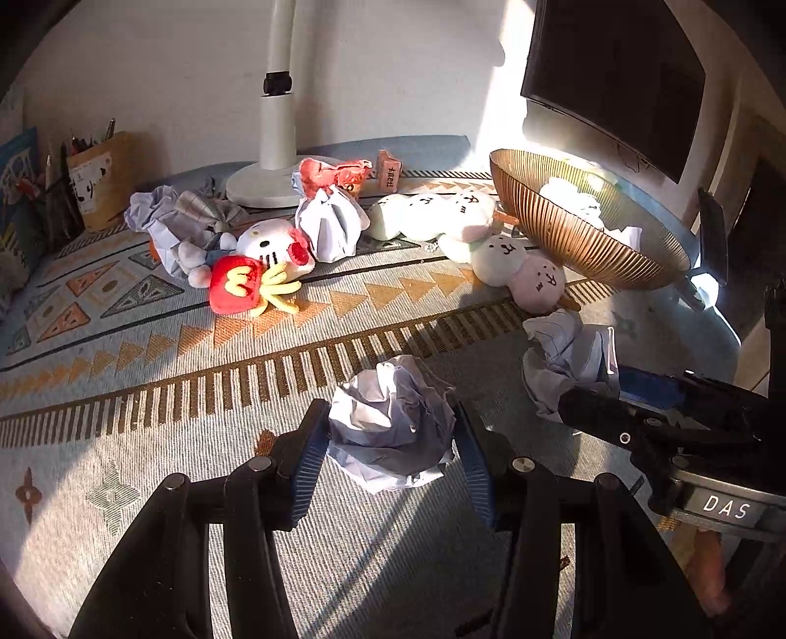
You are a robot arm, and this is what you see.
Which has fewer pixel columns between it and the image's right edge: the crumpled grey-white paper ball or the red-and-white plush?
the crumpled grey-white paper ball
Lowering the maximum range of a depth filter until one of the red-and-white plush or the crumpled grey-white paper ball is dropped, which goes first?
the red-and-white plush
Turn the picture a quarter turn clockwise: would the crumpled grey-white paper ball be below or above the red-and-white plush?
below
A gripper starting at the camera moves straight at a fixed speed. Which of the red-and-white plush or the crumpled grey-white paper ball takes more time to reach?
the red-and-white plush
